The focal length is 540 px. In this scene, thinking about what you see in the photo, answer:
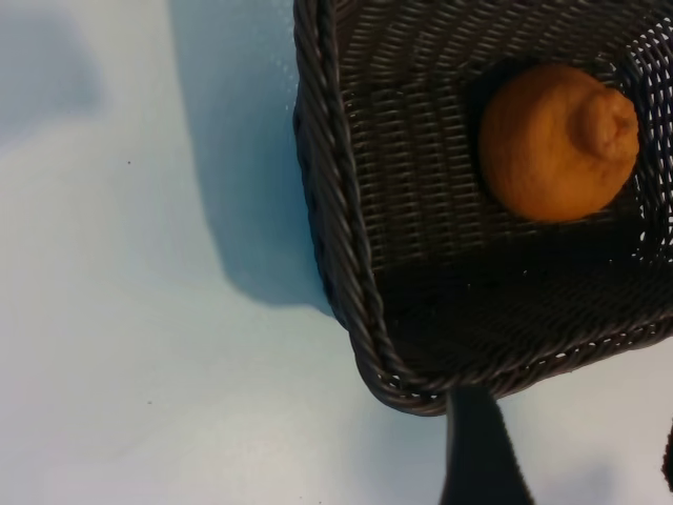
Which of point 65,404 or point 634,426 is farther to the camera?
point 634,426

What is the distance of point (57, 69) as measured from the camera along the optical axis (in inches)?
6.45

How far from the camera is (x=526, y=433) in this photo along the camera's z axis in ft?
0.788

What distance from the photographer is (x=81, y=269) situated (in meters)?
0.168

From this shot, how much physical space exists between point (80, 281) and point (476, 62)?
0.516 ft

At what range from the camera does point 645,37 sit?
225 mm

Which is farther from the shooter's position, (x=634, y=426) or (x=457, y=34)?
(x=634, y=426)

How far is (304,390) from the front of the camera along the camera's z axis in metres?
0.199

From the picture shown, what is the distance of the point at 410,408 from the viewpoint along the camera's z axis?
0.509 feet

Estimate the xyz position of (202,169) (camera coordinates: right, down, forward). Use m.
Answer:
(-0.047, -0.023, 0.182)

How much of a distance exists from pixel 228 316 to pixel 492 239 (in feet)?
0.342

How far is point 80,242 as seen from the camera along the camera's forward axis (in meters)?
0.167

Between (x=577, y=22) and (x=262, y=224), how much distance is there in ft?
0.453

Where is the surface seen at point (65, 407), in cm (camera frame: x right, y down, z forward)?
(-8.4, 5.1, 16.6)

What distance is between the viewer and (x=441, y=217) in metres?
0.206

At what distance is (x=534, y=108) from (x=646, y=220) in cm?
8.7
